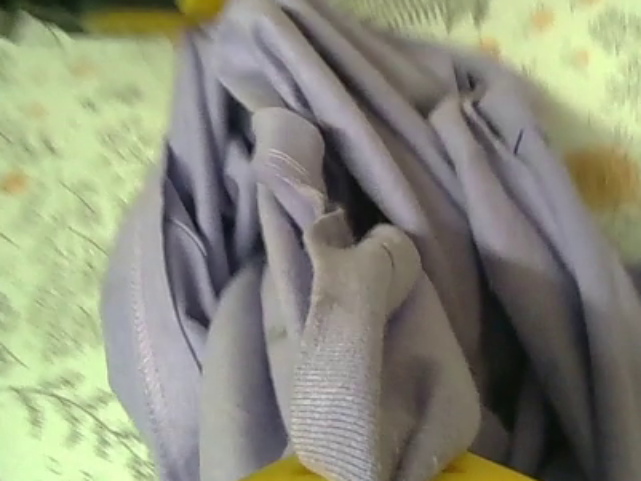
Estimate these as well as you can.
Q: Camera-to-pixel (592, 112) range? [millimeters] Digits only.
A: 336
Q: Can you tell me whether pixel (19, 448) or pixel (40, 269) is closer to the camera?
A: pixel (19, 448)
Q: Which is farther out, pixel (453, 19) or pixel (633, 147)?
A: pixel (453, 19)
Q: Find the real distance, not the image one, between pixel (101, 232) and pixel (453, 19). [millimeters] Digits only.
A: 265
Q: the depth at pixel (101, 232)? [millimeters] Digits only.
A: 398
Q: Can you measure pixel (633, 147) to pixel (5, 122)? [millimeters] Digits only.
A: 440
